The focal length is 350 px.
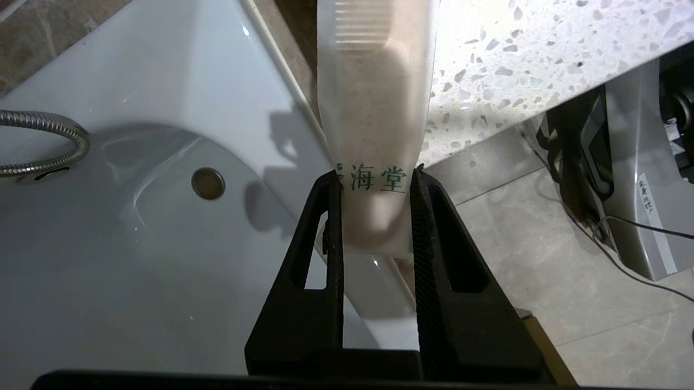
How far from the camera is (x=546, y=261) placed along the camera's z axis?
1.085 m

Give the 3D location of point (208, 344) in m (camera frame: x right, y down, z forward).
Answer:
(-0.411, 0.423, 1.019)

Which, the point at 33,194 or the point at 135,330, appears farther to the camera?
the point at 135,330

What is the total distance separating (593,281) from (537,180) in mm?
398

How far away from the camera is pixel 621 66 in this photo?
0.124 m

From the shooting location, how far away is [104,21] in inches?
13.89

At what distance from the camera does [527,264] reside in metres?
1.092

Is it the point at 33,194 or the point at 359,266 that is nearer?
the point at 359,266

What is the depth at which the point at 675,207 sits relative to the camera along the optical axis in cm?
73.4

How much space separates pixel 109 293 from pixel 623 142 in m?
1.178

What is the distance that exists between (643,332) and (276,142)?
1.386m

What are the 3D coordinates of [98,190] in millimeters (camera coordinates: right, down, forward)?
(-503, -17, 696)

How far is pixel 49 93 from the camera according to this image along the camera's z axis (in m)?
0.373

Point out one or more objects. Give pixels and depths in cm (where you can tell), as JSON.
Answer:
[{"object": "counter", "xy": [531, 60], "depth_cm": 12.5}, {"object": "white bathtub", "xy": [136, 216], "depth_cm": 83.4}, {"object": "toiletry packet", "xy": [377, 109]}]

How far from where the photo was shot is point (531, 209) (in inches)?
40.72

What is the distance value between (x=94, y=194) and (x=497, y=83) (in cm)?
79.8

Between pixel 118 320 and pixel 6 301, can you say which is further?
pixel 118 320

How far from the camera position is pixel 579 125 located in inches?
30.33
